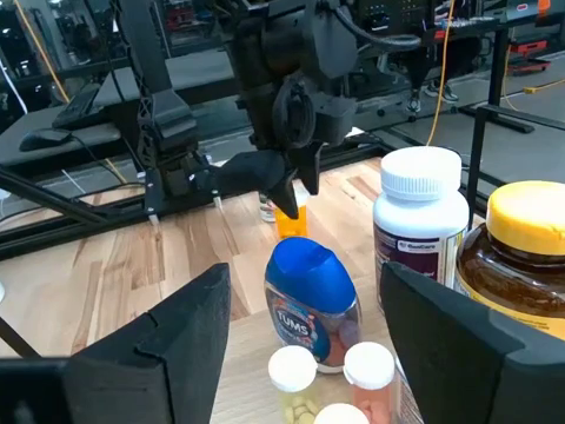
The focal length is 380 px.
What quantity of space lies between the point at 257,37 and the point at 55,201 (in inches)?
16.67

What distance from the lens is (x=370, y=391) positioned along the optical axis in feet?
0.638

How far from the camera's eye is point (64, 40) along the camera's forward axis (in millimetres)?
3025

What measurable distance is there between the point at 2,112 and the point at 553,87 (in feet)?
15.444

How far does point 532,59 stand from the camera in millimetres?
3697

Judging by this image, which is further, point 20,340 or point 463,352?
point 20,340

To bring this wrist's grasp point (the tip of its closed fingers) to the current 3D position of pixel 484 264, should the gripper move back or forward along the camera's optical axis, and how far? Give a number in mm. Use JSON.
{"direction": "forward", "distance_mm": 81}

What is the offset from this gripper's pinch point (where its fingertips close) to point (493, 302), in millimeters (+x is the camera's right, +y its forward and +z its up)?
(93, 74, -24)

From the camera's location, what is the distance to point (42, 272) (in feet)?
1.705

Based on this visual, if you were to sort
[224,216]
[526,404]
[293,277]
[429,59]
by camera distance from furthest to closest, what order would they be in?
[429,59]
[224,216]
[293,277]
[526,404]

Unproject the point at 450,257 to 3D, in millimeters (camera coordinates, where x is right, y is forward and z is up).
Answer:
(110, 250, -30)

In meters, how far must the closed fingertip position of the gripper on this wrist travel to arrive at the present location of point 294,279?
0.128

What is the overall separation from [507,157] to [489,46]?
4.543 feet

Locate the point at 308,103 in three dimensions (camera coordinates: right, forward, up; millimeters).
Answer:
(24, 340, 97)

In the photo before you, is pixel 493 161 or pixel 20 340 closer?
pixel 20 340

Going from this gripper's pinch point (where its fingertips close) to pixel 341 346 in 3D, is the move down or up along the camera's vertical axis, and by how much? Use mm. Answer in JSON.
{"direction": "down", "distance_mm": 68}

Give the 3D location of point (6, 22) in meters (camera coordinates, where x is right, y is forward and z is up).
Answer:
(-2.122, 2.862, 1.451)

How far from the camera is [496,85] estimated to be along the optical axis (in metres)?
2.853

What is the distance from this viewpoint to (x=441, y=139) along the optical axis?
281.5 centimetres

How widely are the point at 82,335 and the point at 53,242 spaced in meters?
0.248

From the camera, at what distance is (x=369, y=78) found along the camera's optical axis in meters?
3.462

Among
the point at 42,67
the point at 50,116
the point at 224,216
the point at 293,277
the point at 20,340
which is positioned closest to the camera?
the point at 293,277

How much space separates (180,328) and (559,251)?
169 millimetres

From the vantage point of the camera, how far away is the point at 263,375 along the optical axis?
0.278 metres

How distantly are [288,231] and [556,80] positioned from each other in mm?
4135

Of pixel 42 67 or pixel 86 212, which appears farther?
pixel 42 67

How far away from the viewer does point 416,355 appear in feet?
0.280
